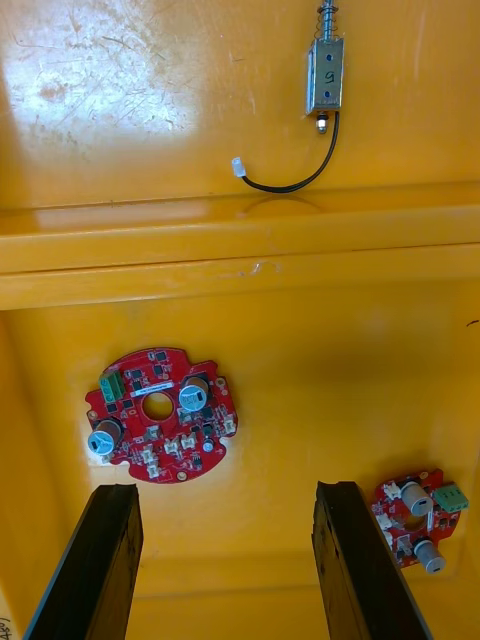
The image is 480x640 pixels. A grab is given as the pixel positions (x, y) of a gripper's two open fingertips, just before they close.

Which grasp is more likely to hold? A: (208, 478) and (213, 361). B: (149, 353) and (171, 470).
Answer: A

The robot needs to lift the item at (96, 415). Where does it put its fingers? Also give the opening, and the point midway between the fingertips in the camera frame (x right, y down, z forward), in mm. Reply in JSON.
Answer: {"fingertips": [[84, 368], [137, 481]], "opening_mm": 90, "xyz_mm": [-76, 76, 251]}

